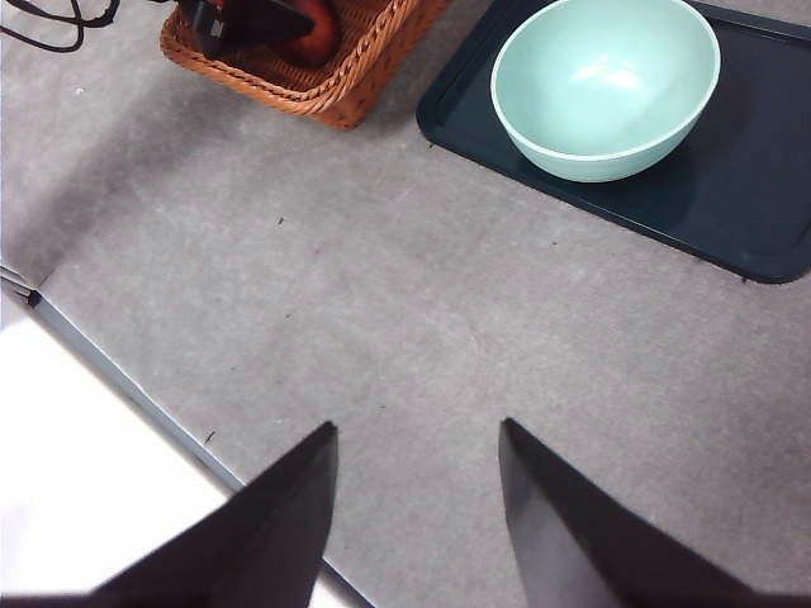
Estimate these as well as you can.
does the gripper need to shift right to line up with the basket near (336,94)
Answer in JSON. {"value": false}
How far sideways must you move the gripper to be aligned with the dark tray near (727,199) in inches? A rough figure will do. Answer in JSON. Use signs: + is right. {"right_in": 7}
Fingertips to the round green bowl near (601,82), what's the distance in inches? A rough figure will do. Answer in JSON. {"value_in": 13}
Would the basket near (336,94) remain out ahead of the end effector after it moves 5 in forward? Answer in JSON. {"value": true}
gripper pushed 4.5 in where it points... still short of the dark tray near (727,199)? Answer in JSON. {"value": true}
